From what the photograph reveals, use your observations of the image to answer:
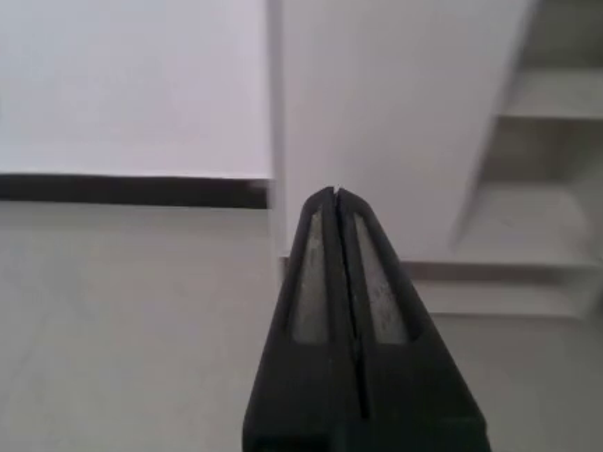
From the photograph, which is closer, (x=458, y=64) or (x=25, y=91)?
(x=458, y=64)

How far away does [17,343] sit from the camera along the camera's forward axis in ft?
1.998

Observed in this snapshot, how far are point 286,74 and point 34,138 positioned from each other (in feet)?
1.726

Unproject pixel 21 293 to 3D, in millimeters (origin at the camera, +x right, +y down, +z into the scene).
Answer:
(-422, 102, 665)

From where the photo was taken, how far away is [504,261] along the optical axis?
57.5 cm

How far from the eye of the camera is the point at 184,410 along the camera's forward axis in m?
0.549

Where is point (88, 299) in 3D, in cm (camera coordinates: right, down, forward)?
(-31.7, 10.9, 66.0)

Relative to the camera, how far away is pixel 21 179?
2.503 feet

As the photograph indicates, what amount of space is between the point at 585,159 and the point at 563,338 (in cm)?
25.4

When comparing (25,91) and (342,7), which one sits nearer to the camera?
(342,7)

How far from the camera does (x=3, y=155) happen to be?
0.742m

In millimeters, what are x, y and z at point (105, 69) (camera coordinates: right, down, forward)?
(-289, -231, 650)

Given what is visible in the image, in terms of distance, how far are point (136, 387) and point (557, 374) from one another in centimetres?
55.5

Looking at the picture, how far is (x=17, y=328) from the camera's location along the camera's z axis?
0.625 m

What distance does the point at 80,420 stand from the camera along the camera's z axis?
0.539 m

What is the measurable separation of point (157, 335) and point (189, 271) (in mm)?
115

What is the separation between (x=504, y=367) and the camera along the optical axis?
604mm

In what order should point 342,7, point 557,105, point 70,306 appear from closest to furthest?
point 342,7 → point 557,105 → point 70,306

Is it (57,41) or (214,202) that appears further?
(214,202)

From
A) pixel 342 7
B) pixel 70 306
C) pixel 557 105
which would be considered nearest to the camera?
pixel 342 7

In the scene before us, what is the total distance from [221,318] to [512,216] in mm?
436

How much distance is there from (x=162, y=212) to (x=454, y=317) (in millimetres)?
507

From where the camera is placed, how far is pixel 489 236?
0.602 meters
